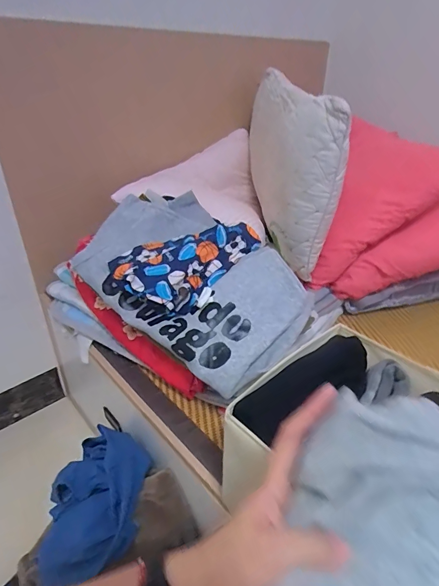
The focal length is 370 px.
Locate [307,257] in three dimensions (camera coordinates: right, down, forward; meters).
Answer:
(0.174, -0.070, 0.746)

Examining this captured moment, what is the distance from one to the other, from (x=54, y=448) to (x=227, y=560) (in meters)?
1.144

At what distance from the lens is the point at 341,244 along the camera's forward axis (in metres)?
0.794

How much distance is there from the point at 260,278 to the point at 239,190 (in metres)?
0.624

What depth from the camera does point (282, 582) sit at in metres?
0.218

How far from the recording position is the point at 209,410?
0.662 metres

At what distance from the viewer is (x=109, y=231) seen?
710 mm

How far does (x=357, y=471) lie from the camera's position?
0.227 metres

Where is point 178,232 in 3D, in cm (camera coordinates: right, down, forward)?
(-8.0, -11.9, 73.8)

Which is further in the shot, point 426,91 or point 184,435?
point 426,91

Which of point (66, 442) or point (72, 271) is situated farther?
point (66, 442)

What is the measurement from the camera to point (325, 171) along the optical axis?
0.675m

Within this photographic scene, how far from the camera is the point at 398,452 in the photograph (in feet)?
0.743

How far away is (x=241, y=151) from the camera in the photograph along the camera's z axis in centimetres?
116.6

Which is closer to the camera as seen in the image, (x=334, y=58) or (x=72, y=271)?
(x=72, y=271)

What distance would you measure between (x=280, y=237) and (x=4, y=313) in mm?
537

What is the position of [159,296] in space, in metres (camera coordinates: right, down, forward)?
(-0.097, 0.006, 0.610)

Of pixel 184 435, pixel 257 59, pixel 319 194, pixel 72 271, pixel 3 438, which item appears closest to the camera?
pixel 184 435

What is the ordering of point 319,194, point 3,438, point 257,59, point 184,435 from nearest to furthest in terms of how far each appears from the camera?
point 184,435, point 319,194, point 257,59, point 3,438

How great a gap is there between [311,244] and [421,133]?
74.3cm

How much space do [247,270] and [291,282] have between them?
77mm

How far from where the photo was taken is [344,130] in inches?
24.95

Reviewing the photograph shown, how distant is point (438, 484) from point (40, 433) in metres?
1.228
